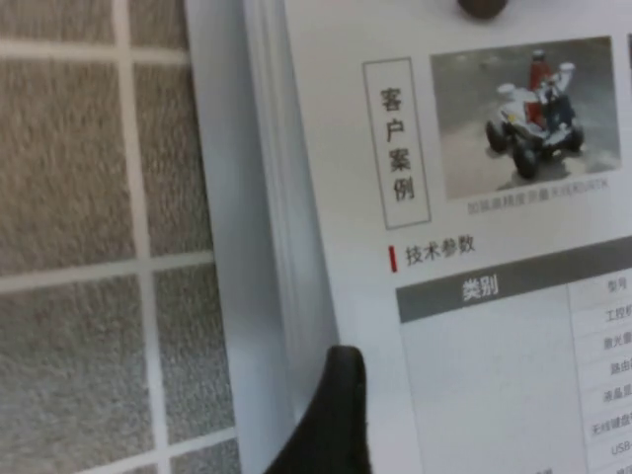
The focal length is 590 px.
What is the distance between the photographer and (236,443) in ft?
0.468

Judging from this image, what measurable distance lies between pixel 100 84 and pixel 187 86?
0.018 m

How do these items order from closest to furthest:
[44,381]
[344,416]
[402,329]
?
1. [344,416]
2. [44,381]
3. [402,329]

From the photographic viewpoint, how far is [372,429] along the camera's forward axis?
0.474 feet

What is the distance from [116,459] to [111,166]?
2.45 inches

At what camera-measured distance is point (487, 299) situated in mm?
153

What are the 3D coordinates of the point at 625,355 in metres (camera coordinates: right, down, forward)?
(0.087, 0.031, 0.166)

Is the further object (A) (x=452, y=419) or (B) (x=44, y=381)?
(A) (x=452, y=419)

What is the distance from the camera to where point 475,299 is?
0.152m

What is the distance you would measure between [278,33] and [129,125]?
1.59 inches

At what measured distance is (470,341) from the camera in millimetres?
152

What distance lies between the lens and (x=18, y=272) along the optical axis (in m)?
0.116

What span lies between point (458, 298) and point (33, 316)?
97 millimetres

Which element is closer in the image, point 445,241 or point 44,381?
point 44,381

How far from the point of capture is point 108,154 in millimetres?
123

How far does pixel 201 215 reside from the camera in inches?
5.30

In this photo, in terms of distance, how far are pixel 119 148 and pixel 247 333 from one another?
0.051m

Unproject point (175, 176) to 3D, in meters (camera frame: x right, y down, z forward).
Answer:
(-0.030, -0.015, 0.131)

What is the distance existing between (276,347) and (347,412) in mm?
61

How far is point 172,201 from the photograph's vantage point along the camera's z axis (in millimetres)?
131

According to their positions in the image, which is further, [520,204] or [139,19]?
[520,204]

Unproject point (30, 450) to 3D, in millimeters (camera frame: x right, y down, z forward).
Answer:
(-56, 41, 120)

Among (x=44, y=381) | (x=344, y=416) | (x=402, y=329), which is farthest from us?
(x=402, y=329)
